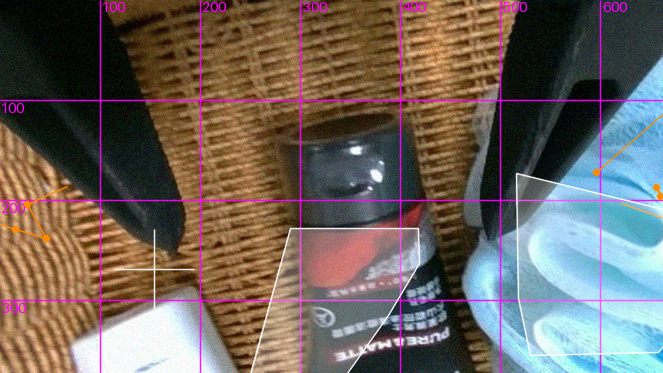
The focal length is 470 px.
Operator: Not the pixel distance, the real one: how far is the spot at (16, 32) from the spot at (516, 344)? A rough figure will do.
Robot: approx. 122mm
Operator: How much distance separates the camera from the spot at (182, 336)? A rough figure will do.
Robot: approx. 180mm
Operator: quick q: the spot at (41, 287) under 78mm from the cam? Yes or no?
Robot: no
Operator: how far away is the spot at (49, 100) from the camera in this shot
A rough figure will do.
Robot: approx. 80mm
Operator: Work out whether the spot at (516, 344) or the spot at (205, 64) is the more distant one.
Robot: the spot at (205, 64)
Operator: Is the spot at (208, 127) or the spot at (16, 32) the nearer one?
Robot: the spot at (16, 32)
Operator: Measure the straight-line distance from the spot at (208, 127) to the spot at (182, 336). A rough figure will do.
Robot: approx. 84mm
